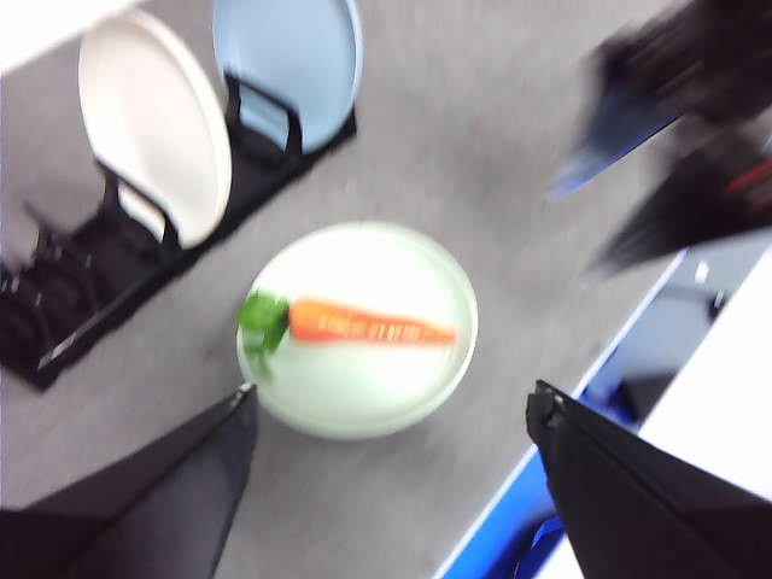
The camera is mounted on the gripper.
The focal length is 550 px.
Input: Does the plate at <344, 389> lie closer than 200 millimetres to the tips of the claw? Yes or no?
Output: no
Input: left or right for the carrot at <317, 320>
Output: left
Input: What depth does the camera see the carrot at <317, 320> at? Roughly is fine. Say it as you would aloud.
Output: four hundred fifty-eight millimetres
